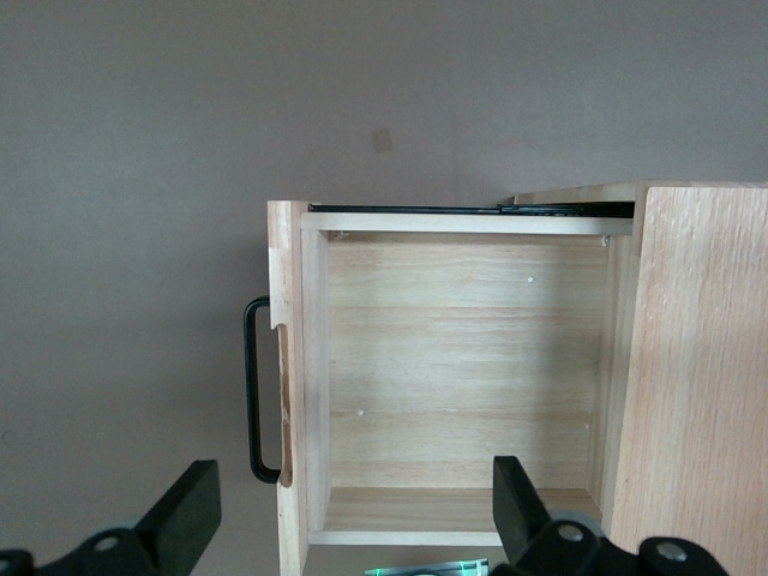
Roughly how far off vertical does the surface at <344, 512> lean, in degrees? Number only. 5
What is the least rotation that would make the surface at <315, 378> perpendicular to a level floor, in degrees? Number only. 11
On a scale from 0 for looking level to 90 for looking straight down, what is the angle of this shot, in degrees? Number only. 81
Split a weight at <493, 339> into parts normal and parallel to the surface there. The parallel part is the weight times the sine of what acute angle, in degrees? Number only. 2
